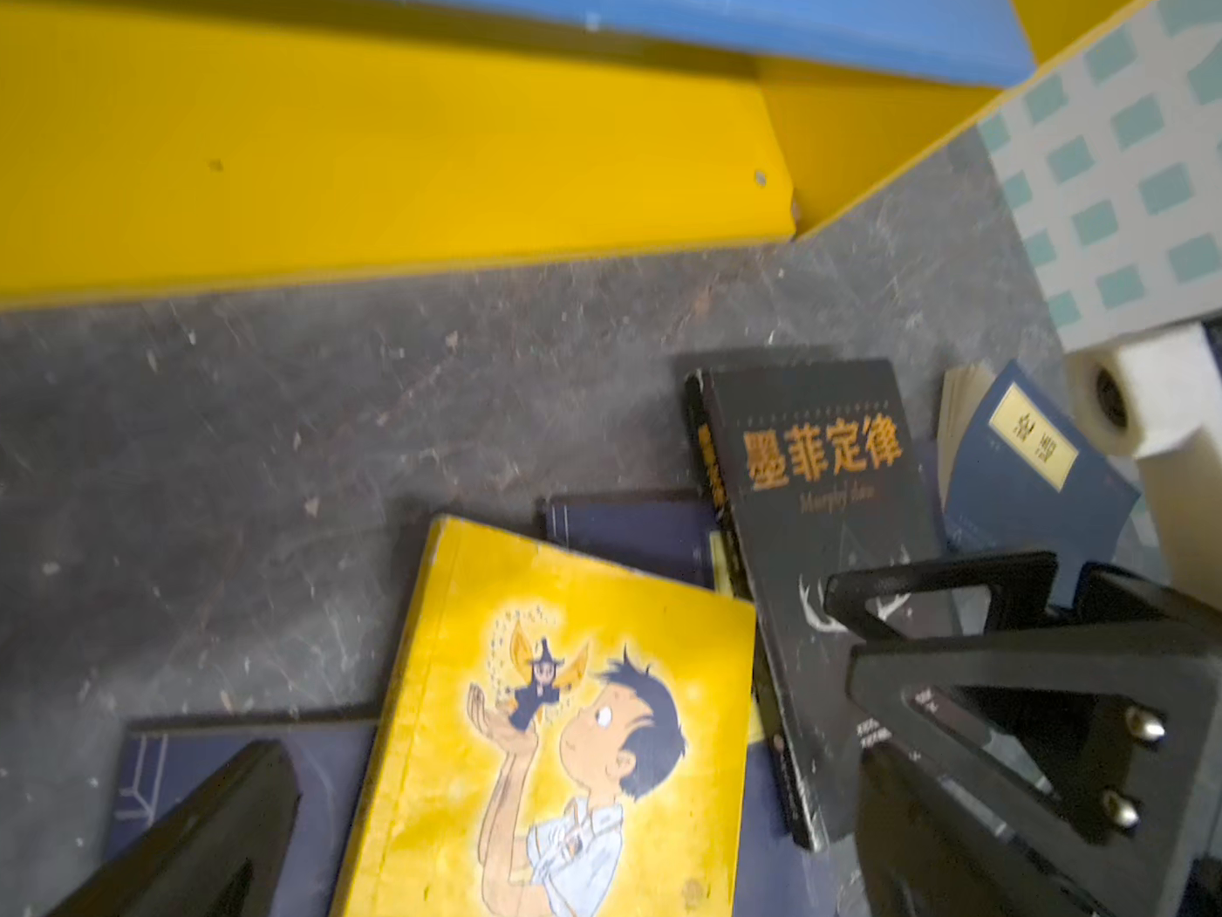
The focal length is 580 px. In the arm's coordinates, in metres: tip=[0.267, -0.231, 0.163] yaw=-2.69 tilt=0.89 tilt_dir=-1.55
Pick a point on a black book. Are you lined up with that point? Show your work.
Black book: pixel (800, 430)
Spot straight below the gripper: (396, 713)
Error right in the picture ≈ 0.198 m
Error up in the picture ≈ 0.123 m
Picture right, in the arm's axes = (cos(yaw), sin(yaw)) = (cos(-2.69), sin(-2.69)) = (-0.900, -0.436)
Picture up, in the arm's axes = (-sin(yaw), cos(yaw)) = (0.436, -0.900)
Move = error right × picture right + error up × picture up = 0.198 × (-0.900, -0.436) + 0.123 × (0.436, -0.900) = (-0.125, -0.197) m
New position = tip + move = (0.267, -0.231) + (-0.125, -0.197) = (0.142, -0.428) m
Distance to move = √((-0.125)² + (-0.197)²) = 0.233 m
Lined up (within 0.02 m)? 0.233 ≥ 0.02, so no
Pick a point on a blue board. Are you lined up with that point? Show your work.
Blue board: pixel (887, 5)
Spot straight below the gripper: (396, 713)
Error right in the picture ≈ 0.130 m
Error up in the picture ≈ 0.231 m
Picture right, in the arm's axes = (cos(yaw), sin(yaw)) = (cos(-2.69), sin(-2.69)) = (-0.900, -0.436)
Picture up, in the arm's axes = (-sin(yaw), cos(yaw)) = (0.436, -0.900)
Move = error right × picture right + error up × picture up = 0.130 × (-0.900, -0.436) + 0.231 × (0.436, -0.900) = (-0.016, -0.265) m
New position = tip + move = (0.267, -0.231) + (-0.016, -0.265) = (0.251, -0.496) m
Distance to move = √((-0.016)² + (-0.265)²) = 0.265 m
Lined up (within 0.02 m)? 0.265 ≥ 0.02, so no
